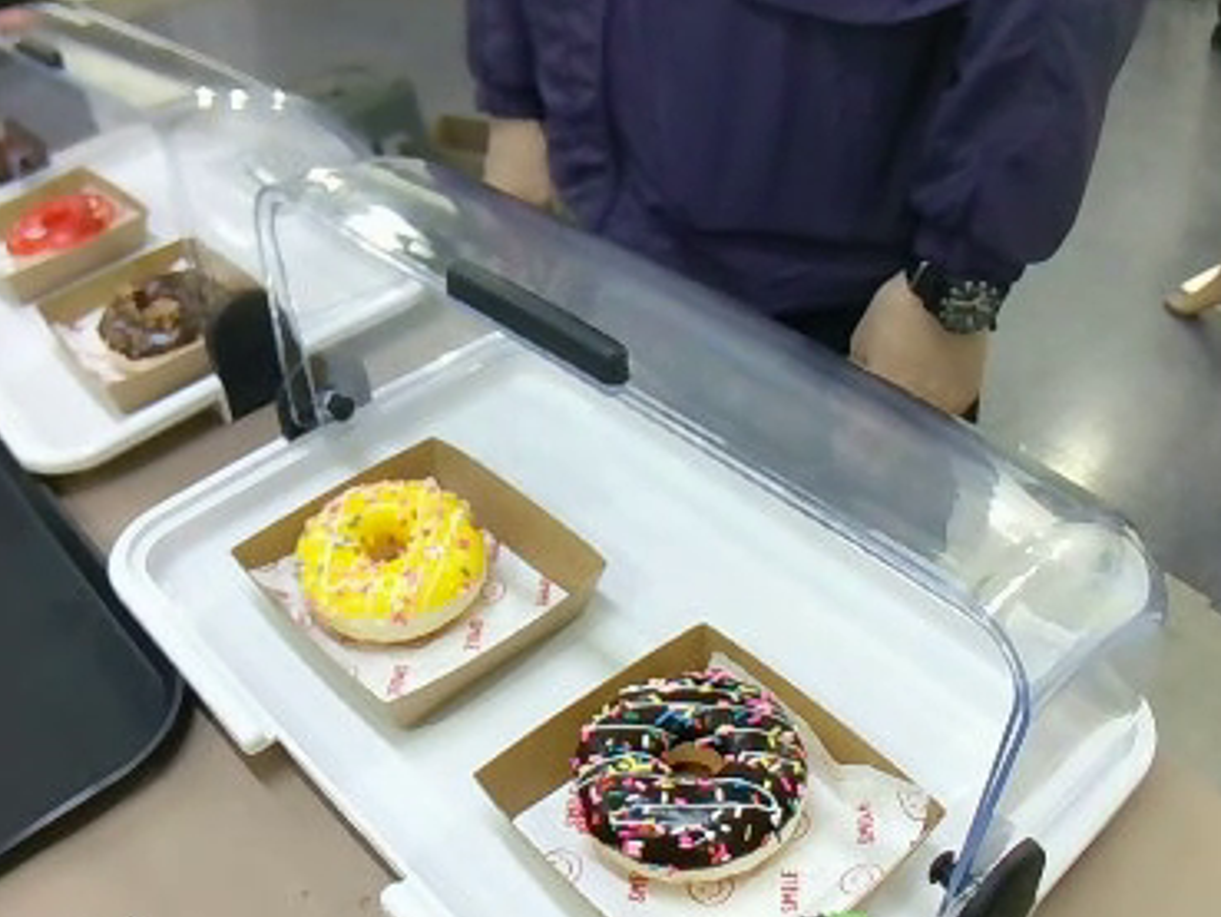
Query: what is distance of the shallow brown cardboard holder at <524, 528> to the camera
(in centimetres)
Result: 59.5cm
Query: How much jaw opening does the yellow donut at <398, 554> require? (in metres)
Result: 0.090m
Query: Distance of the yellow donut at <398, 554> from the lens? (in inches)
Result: 22.6in
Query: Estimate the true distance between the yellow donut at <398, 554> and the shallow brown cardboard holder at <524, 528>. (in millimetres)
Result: 65mm
